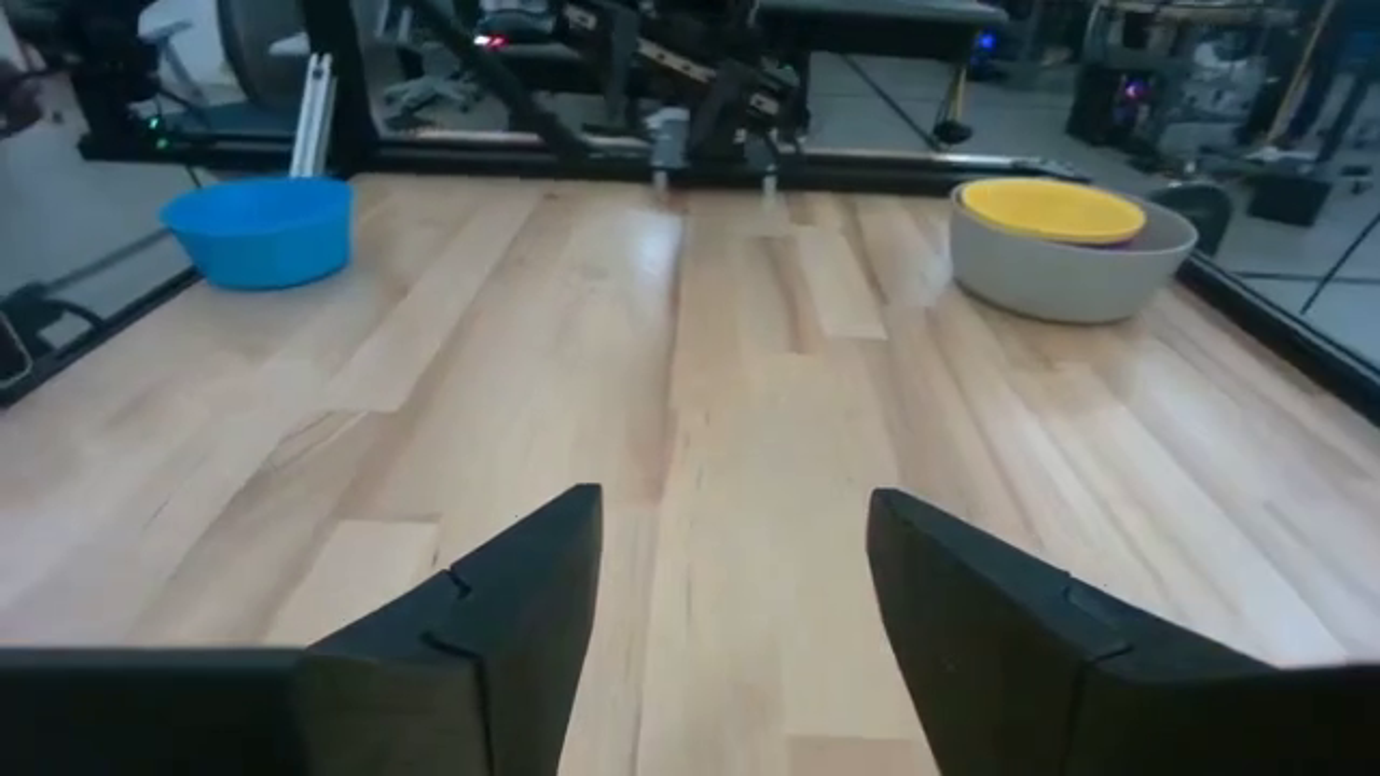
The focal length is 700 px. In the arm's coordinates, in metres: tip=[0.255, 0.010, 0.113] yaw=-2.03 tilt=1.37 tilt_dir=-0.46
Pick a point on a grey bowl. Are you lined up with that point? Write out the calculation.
Grey bowl: pixel (1072, 268)
Spot straight below the gripper: below the image
Gap right in the image ≈ 0.236 m
Gap up in the image ≈ 0.330 m
Image right, in the arm's axes = (cos(yaw), sin(yaw)) = (cos(-2.03), sin(-2.03)) = (-0.443, -0.896)
Image up, in the arm's axes = (-sin(yaw), cos(yaw)) = (0.896, -0.443)
Move = gap right × image right + gap up × image up = 0.236 × (-0.443, -0.896) + 0.330 × (0.896, -0.443) = (0.191, -0.358) m
Goal = tip + move = (0.255, 0.010) + (0.191, -0.358) = (0.446, -0.348) m
Length of the move = √(0.191² + (-0.358)²) = 0.406 m
Lined up (within 0.02 m)? 0.406 ≥ 0.02, so no
